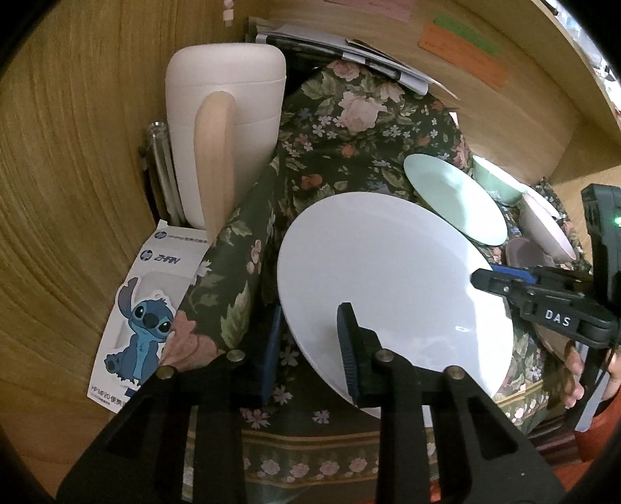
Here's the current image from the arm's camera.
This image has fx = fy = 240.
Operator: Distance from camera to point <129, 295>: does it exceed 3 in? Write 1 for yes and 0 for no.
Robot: 1
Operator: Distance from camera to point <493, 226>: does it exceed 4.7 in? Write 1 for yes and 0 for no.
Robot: 1
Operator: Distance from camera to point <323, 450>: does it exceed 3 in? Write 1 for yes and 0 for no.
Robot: 1
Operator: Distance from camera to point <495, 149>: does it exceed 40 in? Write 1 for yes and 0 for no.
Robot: 0
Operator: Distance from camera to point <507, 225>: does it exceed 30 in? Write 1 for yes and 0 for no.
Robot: 0
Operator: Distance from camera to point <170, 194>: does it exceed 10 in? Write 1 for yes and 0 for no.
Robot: 0
